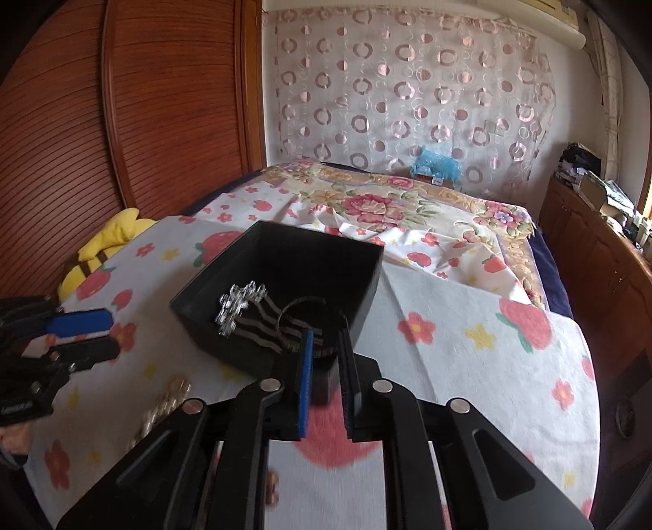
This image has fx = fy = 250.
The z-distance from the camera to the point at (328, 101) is 166.5 cm.
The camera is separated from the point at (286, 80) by 163.7 cm.
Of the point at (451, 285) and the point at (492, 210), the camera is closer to the point at (451, 285).
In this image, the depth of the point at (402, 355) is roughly 19.1 cm.
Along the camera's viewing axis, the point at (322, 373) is 12.2 cm out.
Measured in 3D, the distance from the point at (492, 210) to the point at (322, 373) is 126.8 cm.
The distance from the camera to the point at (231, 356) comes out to 16.1 cm.
